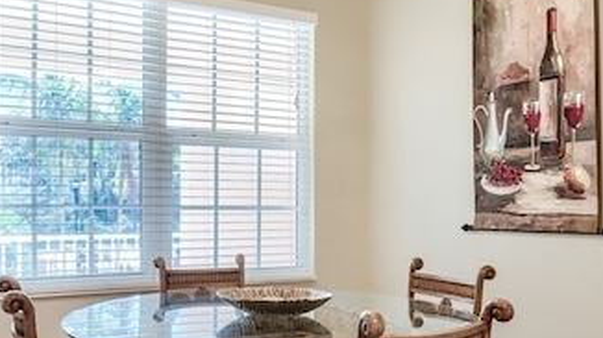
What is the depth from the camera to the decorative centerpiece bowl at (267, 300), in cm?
200.4
